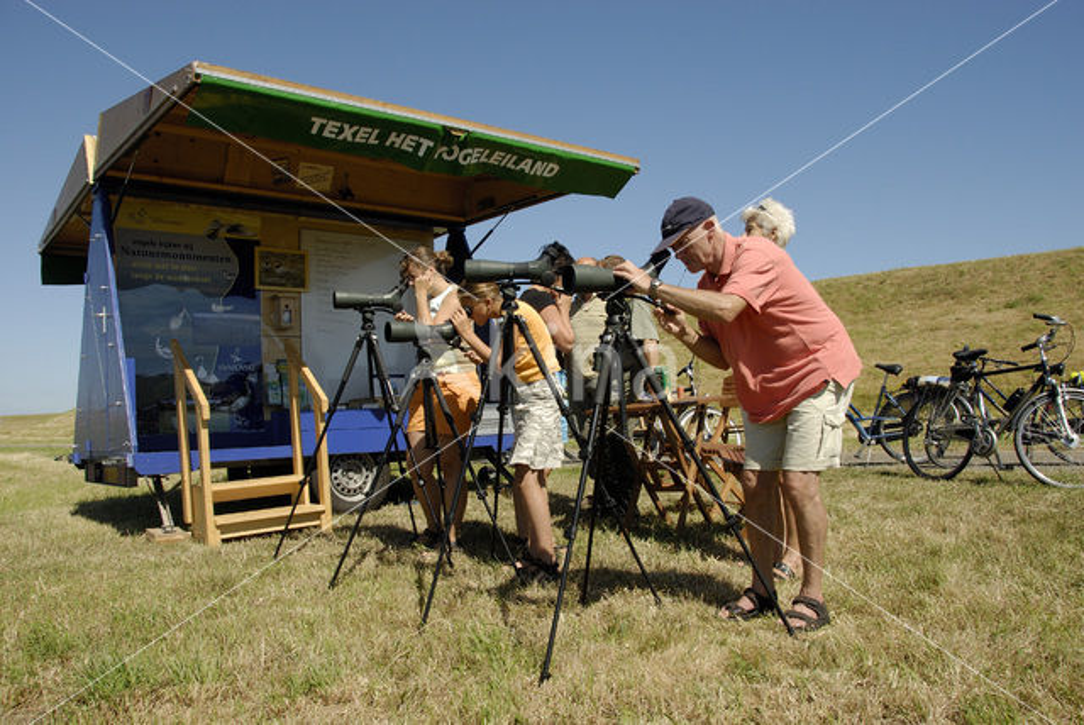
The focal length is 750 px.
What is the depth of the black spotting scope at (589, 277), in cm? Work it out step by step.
Edges: (561, 282), (626, 282)
Physical span: about 24.5 cm
Apparent span = 626 - 561 = 65 px
Distance = focal length * physical span / apparent span = 750 * 24.5 / 65 = 282.7 cm
